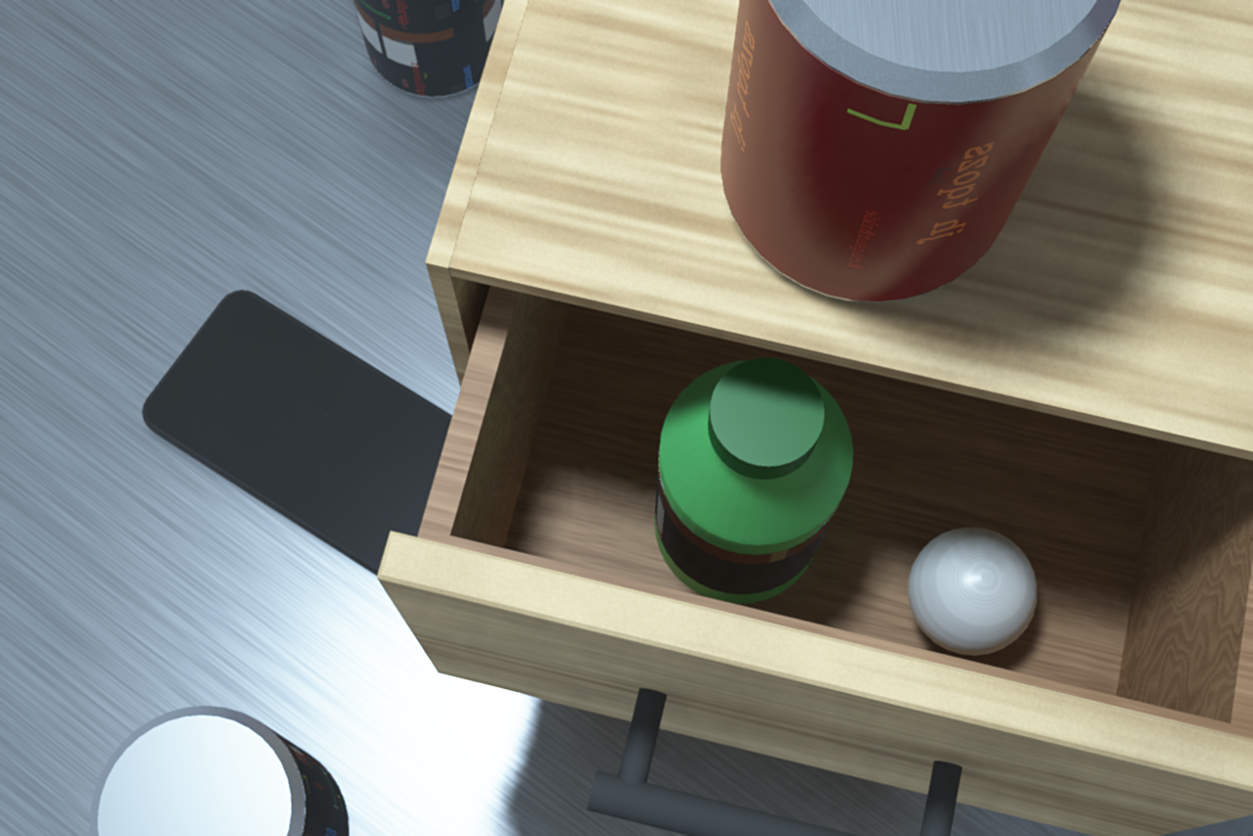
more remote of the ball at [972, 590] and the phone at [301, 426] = the phone
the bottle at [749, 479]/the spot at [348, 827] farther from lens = the spot at [348, 827]
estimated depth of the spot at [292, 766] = 23.1 inches
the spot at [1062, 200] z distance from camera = 16.8 inches
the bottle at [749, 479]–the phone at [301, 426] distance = 12.8 inches
